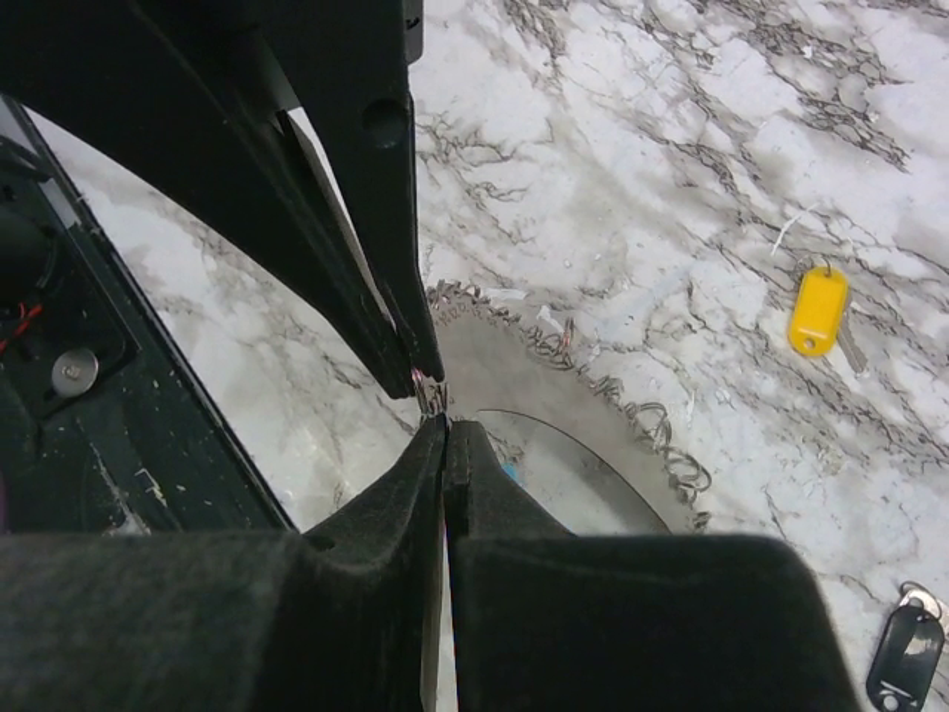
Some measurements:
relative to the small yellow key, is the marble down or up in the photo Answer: up
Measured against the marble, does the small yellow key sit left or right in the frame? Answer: right
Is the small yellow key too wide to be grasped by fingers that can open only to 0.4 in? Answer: yes
